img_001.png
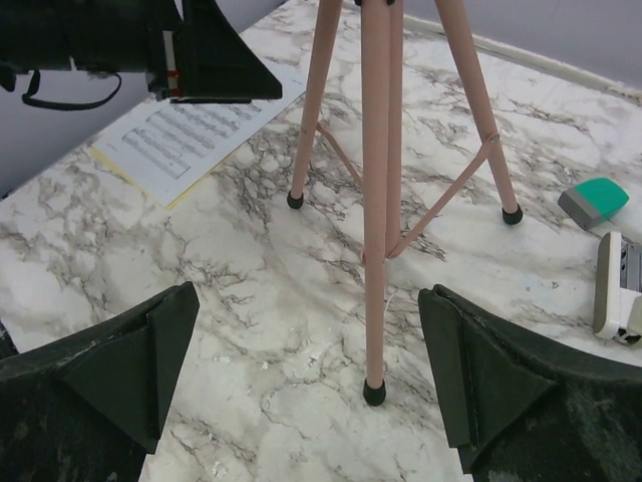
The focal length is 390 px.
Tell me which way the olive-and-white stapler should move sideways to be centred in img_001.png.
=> left
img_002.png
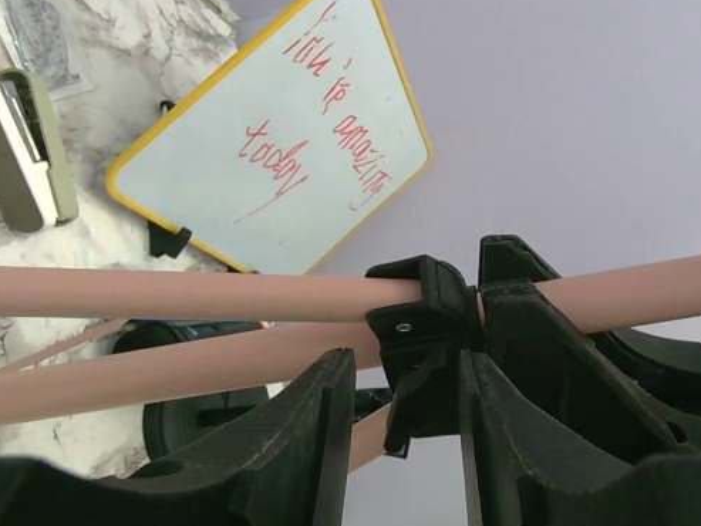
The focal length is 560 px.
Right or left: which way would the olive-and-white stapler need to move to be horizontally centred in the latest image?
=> right
